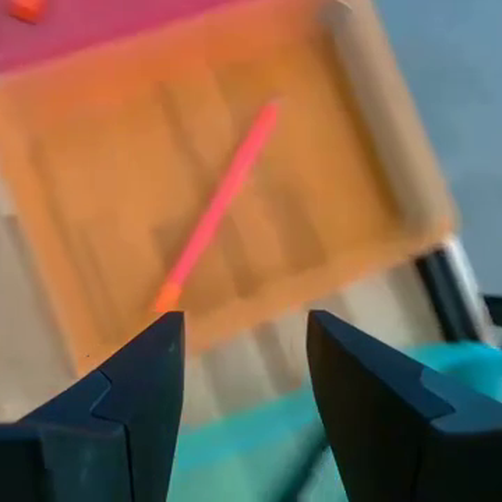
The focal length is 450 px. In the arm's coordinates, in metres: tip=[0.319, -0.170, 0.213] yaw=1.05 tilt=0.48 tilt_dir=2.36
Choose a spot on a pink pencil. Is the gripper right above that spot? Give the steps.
Pink pencil: pixel (215, 209)
Spot straight below the gripper: (182, 308)
Error right in the picture ≈ 0.023 m
Error up in the picture ≈ 0.073 m
Picture right, in the arm's axes = (cos(yaw), sin(yaw)) = (cos(1.05), sin(1.05)) = (0.498, 0.867)
Picture up, in the arm's axes = (-sin(yaw), cos(yaw)) = (-0.867, 0.498)
Move = error right · picture right + error up · picture up = 0.023 · (0.498, 0.867) + 0.073 · (-0.867, 0.498) = (-0.052, 0.056) m
New position = tip + move = (0.319, -0.170) + (-0.052, 0.056) = (0.267, -0.114) m
Length of the move = √((-0.052)² + 0.056²) = 0.076 m
Lined up (within 0.02 m)? 0.076 ≥ 0.02, so no
